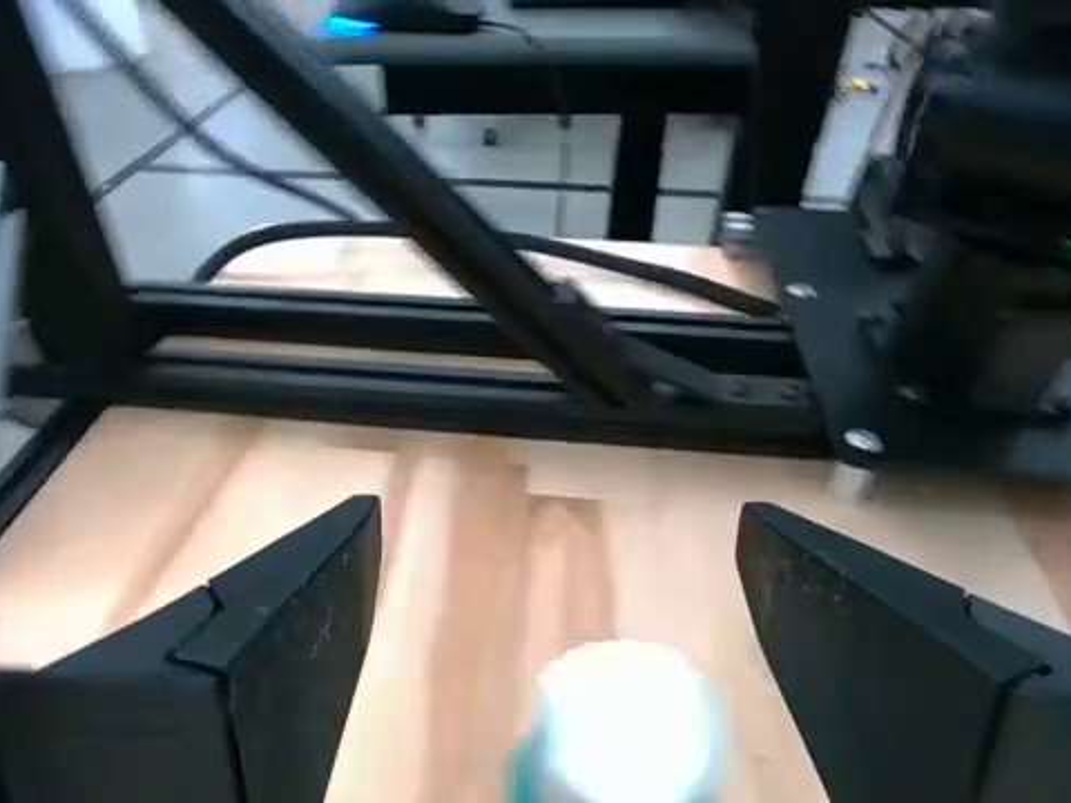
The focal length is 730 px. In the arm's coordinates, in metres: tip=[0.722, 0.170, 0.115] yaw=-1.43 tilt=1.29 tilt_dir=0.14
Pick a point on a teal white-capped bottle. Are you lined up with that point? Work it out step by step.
Teal white-capped bottle: pixel (625, 743)
Going straight down, the gripper lands: below the picture
Error right in the picture ≈ 0.008 m
Error up in the picture ≈ -0.022 m, ignoring height (the point only appears above the landing spot because of the viewpoint)
Picture right, in the arm's axes = (cos(yaw), sin(yaw)) = (cos(-1.43), sin(-1.43)) = (0.140, -0.990)
Picture up, in the arm's axes = (-sin(yaw), cos(yaw)) = (0.990, 0.140)
Move = error right · picture right + error up · picture up = 0.008 · (0.140, -0.990) + (-0.022) · (0.990, 0.140) = (-0.021, -0.011) m
Target = tip + move = (0.722, 0.170) + (-0.021, -0.011) = (0.701, 0.159) m
Distance to move = √((-0.021)² + (-0.011)²) = 0.024 m
Lined up (within 0.02 m)? 0.024 ≥ 0.02, so no
